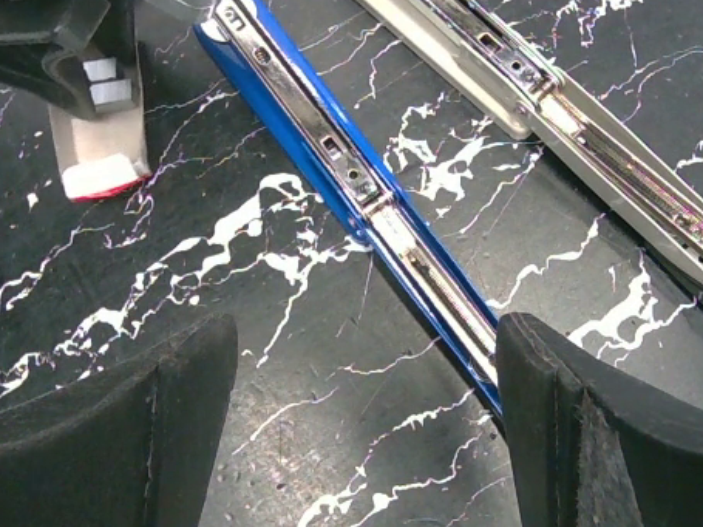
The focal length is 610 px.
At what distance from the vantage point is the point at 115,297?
0.964 feet

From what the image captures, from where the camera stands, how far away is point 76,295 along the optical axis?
0.296 meters

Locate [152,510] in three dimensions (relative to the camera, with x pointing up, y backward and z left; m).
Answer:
(-0.040, -0.101, 0.032)

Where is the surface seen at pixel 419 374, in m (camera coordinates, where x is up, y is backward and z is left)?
(-0.049, -0.269, -0.030)

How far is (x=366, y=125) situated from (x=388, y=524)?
0.181 m

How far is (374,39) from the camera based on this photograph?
0.990 ft

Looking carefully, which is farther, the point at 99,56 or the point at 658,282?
the point at 99,56

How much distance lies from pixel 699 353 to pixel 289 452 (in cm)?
18.5

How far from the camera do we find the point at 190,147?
303 mm

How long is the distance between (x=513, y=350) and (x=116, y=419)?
0.083 meters

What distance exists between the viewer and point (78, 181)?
0.290 m

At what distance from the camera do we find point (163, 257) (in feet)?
0.966

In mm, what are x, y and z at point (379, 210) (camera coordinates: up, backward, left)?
(23, -261, -12)

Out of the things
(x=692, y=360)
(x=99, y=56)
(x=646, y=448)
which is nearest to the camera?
(x=646, y=448)

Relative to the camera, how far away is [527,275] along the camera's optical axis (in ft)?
0.888

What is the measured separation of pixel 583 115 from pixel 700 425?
0.710 ft

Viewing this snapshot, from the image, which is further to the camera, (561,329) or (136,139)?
(136,139)

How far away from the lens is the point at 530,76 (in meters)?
0.260

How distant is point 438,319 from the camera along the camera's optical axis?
0.832ft

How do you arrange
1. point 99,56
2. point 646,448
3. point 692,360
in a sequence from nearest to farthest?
1. point 646,448
2. point 692,360
3. point 99,56

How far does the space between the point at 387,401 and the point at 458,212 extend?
0.092m

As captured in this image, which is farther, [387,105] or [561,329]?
[387,105]

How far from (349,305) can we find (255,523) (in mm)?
102
